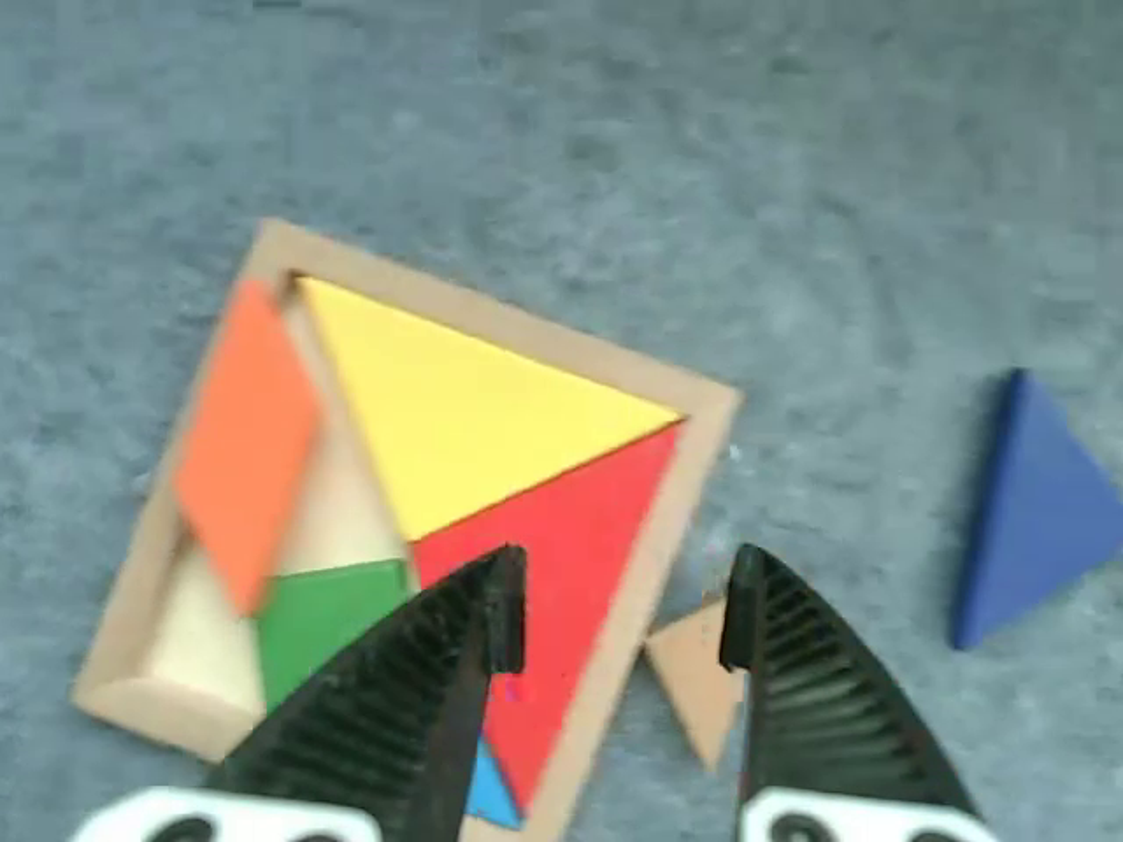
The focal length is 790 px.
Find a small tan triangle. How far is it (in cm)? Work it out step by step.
Location: (708, 693)
Opposite edges: (681, 619), (733, 725)
Span in pixels = sqrt((733 - 681)**2 + (725 - 619)**2) = 118 px
Real span ~ 2.7 cm
Depth = focal length * real span / span in pixels = 790 * 2.7 / 118 = 18.1 cm
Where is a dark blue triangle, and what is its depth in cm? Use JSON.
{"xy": [1050, 513], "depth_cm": 17.8}
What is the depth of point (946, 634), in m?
0.188
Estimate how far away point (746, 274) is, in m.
0.194
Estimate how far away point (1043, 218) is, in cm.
19.1
